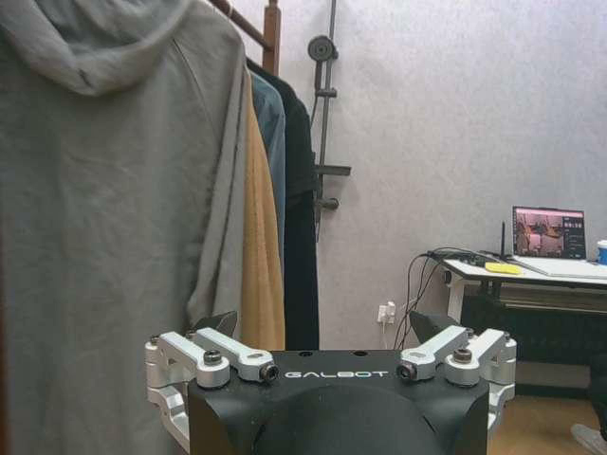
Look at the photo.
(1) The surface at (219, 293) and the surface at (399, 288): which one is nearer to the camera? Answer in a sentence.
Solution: The surface at (219, 293) and the surface at (399, 288) differ in depth, and the closer of them is the surface at (219, 293).
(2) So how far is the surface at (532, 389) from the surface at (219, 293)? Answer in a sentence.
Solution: The surface at (532, 389) and the surface at (219, 293) sit about 2.23 meters from each other.
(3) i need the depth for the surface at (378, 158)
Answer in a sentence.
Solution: The camera is separated from the surface at (378, 158) by 1.89 meters.
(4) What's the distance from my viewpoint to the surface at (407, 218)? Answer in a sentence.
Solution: The estimated depth of the surface at (407, 218) from the camera is 1.92 meters.
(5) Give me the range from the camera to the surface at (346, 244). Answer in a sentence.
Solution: The distance between the lens and the surface at (346, 244) is 1.94 meters.
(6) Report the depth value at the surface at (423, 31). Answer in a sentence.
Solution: The surface at (423, 31) sits 1.81 meters from the camera.
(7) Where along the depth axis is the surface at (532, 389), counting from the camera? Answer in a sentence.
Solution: From where the picture was taken, the surface at (532, 389) is about 2.02 meters away.
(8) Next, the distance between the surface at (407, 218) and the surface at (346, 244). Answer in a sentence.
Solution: The vector from the surface at (407, 218) to the surface at (346, 244) has a length of 0.34 meters.
